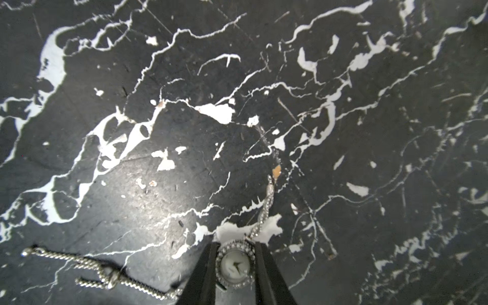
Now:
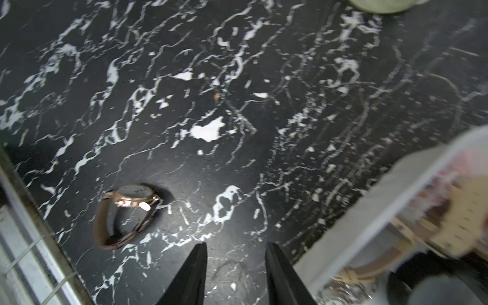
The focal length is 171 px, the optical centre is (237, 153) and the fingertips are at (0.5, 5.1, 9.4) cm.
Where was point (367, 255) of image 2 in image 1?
out of view
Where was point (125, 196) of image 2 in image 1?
out of view
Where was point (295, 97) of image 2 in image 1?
[414, 208]
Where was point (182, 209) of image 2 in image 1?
out of view
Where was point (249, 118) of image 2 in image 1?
[329, 229]
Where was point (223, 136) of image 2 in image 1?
[278, 253]
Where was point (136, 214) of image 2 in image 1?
out of view
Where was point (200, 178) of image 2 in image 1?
out of view
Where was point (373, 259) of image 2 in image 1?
out of view
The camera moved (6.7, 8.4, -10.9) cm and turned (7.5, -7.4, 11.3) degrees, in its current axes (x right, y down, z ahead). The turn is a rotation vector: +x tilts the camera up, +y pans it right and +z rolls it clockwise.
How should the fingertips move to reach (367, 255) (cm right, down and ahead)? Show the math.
In image 1: out of view, so can't triangulate
Estimated depth ~ 16.6 cm
Right of the camera ~ 12.7 cm
Down from the camera ~ 9.2 cm
From the fingertips = (right, down, depth) - fingertips = (12.7, 9.2, 16.6) - (0.5, 5.1, 9.4) = (12.2, 4.1, 7.2) cm
Would closing now pinch that exact spot? no
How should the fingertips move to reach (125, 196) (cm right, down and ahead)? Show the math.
In image 1: out of view, so can't triangulate
Estimated depth ~ 17.1 cm
Right of the camera ~ -11.2 cm
Down from the camera ~ 4.0 cm
From the fingertips = (right, down, depth) - fingertips = (-11.2, 4.0, 17.1) - (0.5, 5.1, 9.4) = (-11.7, -1.1, 7.7) cm
Would closing now pinch that exact spot? no
